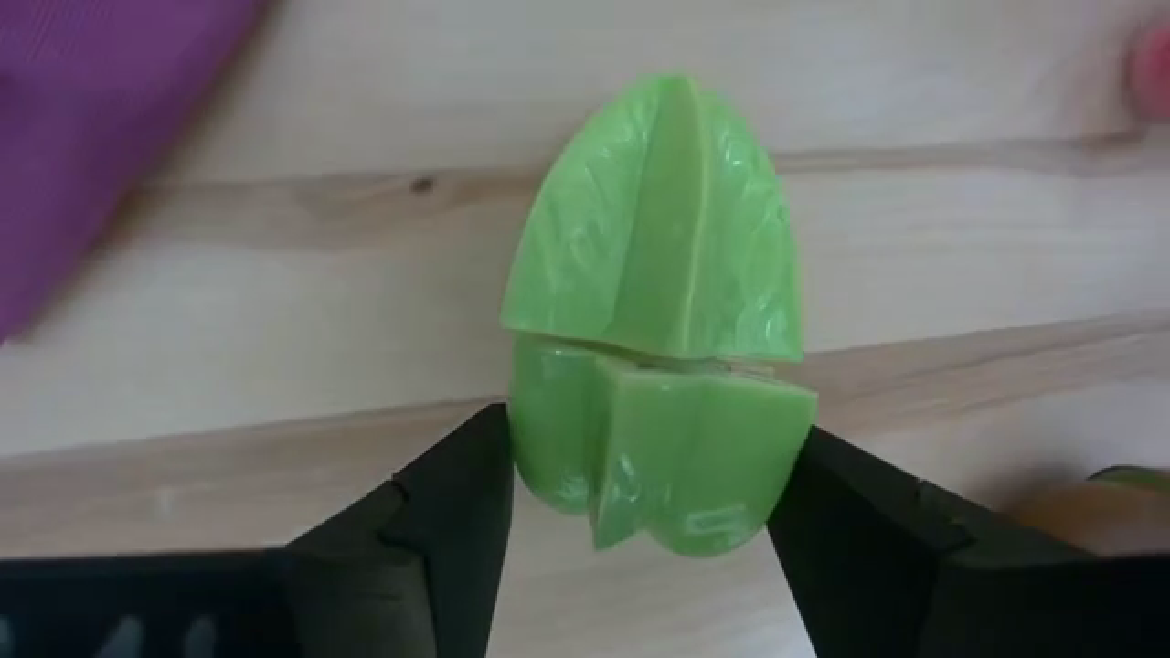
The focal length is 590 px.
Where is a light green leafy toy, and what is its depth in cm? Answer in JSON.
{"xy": [655, 282], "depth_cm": 8.5}
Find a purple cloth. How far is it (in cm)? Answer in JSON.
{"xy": [112, 63], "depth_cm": 9.0}
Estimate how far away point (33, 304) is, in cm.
10.2
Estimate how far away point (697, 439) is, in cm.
8.1
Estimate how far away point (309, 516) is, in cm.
12.4
